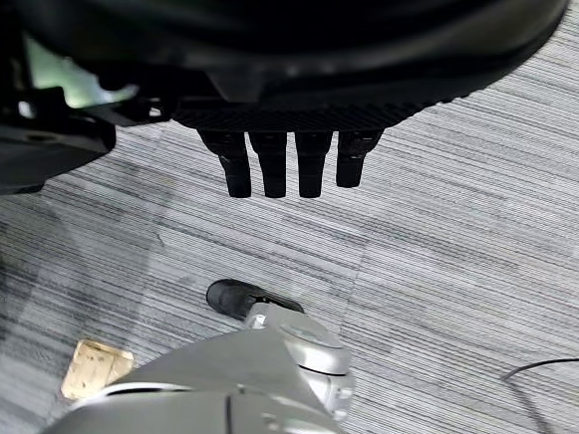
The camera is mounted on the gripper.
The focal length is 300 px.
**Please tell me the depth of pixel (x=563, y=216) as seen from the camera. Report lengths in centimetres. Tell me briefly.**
Pixel (x=563, y=216) appears at a camera distance of 59.4 centimetres.

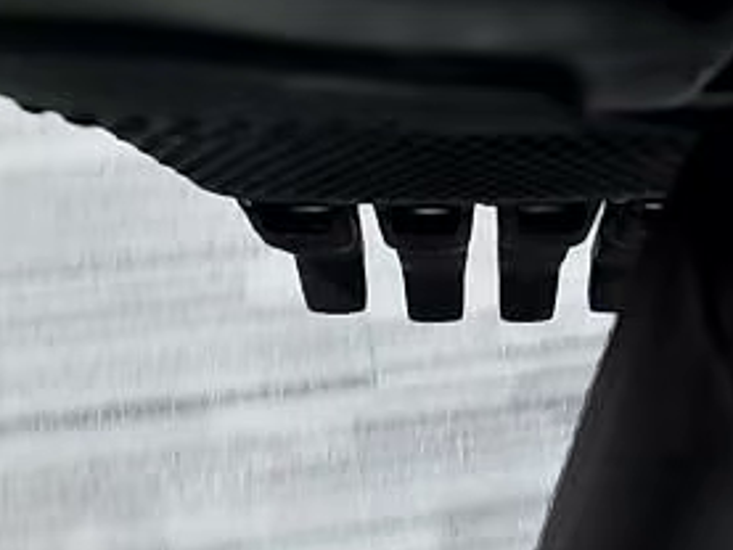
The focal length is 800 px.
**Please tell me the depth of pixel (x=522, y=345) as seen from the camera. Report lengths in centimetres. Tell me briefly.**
Pixel (x=522, y=345) appears at a camera distance of 59.6 centimetres.

